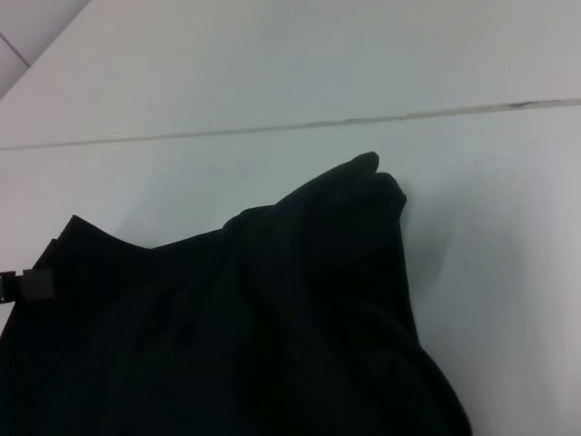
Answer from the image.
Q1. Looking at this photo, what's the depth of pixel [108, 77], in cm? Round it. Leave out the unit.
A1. 65

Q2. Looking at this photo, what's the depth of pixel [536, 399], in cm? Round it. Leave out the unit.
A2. 22

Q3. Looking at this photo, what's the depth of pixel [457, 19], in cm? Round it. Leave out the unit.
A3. 41

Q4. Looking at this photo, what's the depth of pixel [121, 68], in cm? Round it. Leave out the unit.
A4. 65

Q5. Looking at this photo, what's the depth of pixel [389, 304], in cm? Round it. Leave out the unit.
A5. 27

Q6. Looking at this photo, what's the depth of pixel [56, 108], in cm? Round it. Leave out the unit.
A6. 66

